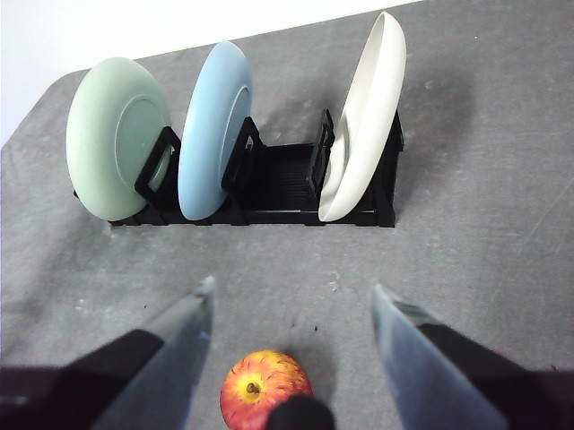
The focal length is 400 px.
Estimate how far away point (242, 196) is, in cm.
48.1
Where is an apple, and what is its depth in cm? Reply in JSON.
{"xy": [262, 390], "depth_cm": 31.3}
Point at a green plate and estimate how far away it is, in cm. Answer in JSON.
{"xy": [112, 134], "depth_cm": 43.2}
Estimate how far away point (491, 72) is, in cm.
48.9
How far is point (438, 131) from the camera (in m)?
0.468
